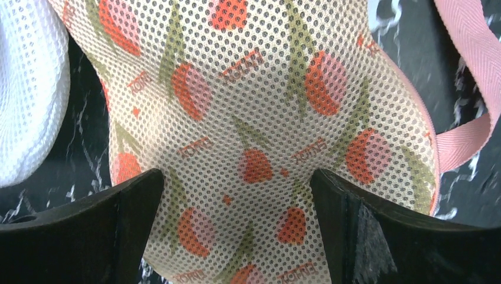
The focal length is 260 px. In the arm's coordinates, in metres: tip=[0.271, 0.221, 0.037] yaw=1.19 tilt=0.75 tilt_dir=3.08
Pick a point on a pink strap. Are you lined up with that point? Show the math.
Pink strap: pixel (459, 142)
Going straight down, the gripper lands at: (236, 174)
Gap right in the image ≈ 0.121 m
Gap up in the image ≈ 0.020 m
Image right, in the arm's axes = (cos(yaw), sin(yaw)) = (cos(1.19), sin(1.19)) = (0.372, 0.928)
Image up, in the arm's axes = (-sin(yaw), cos(yaw)) = (-0.928, 0.372)
Move = gap right × image right + gap up × image up = 0.121 × (0.372, 0.928) + 0.020 × (-0.928, 0.372) = (0.026, 0.120) m
Goal = tip + move = (0.271, 0.221) + (0.026, 0.120) = (0.297, 0.341) m
Length of the move = √(0.026² + 0.120²) = 0.123 m
Lined up (within 0.02 m)? 0.123 ≥ 0.02, so no
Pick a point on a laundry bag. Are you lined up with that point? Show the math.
Laundry bag: pixel (260, 94)
Going straight down, the gripper lands at: (236, 174)
Gap right in the image ≈ 0.019 m
Gap up in the image ≈ 0.045 m
Image right, in the arm's axes = (cos(yaw), sin(yaw)) = (cos(1.19), sin(1.19)) = (0.372, 0.928)
Image up, in the arm's axes = (-sin(yaw), cos(yaw)) = (-0.928, 0.372)
Move = gap right × image right + gap up × image up = 0.019 × (0.372, 0.928) + 0.045 × (-0.928, 0.372) = (-0.035, 0.034) m
Goal = tip + move = (0.271, 0.221) + (-0.035, 0.034) = (0.236, 0.255) m
Length of the move = √((-0.035)² + 0.034²) = 0.049 m
Lined up (within 0.02 m)? 0.049 ≥ 0.02, so no
